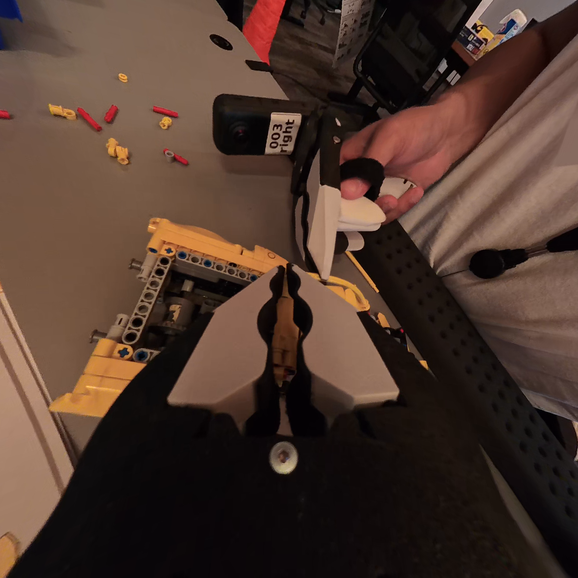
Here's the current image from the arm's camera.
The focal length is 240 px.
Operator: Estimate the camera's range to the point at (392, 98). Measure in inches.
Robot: 66.9
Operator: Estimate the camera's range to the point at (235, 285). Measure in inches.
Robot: 6.6
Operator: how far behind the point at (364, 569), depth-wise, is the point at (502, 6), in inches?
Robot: 96.6
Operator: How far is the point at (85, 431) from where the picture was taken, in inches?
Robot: 5.2
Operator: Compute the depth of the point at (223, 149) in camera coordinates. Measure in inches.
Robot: 8.7
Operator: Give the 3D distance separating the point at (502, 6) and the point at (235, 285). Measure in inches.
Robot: 170.7
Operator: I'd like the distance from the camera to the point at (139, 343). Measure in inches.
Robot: 5.0
